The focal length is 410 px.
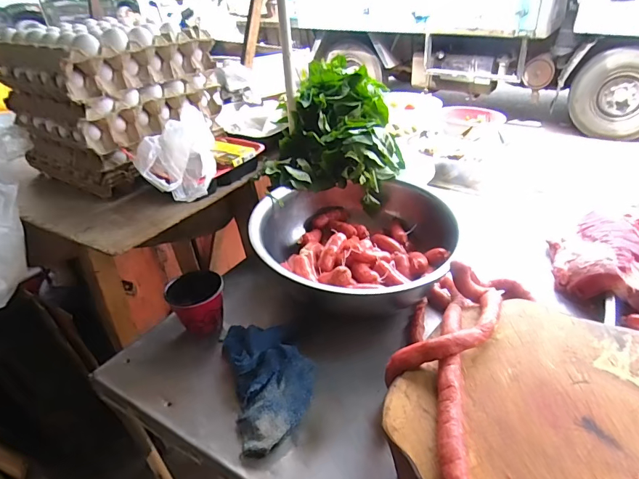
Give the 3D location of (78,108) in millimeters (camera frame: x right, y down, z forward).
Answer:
(-386, -212, 701)

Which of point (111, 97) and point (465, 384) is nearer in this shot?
point (465, 384)

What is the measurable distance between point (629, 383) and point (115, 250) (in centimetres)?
72.3

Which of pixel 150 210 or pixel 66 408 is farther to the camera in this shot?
pixel 66 408

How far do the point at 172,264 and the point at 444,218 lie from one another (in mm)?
962

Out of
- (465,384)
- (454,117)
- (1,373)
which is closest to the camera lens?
(465,384)

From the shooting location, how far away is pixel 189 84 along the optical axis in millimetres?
841

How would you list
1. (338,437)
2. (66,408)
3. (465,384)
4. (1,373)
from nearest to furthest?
(465,384) → (338,437) → (1,373) → (66,408)

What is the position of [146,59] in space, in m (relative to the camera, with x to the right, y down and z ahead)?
(-0.306, -0.323, 0.763)

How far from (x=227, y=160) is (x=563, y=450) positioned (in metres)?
0.677

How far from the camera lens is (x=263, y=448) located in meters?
0.512

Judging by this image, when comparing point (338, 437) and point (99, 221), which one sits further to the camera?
point (99, 221)

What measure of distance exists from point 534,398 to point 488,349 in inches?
3.10

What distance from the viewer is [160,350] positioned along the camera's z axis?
2.206 ft

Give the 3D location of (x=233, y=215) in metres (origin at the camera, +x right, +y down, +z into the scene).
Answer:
(-0.188, -0.053, 0.933)

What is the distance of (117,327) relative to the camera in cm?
96.7

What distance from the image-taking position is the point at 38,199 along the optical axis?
81.9 centimetres

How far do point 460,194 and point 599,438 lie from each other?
2.498ft

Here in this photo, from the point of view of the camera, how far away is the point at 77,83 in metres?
0.697

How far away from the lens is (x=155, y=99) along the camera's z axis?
2.576 ft

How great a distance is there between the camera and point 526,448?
0.403 m

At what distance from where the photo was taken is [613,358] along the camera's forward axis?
0.485 m

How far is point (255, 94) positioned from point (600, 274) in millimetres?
1129
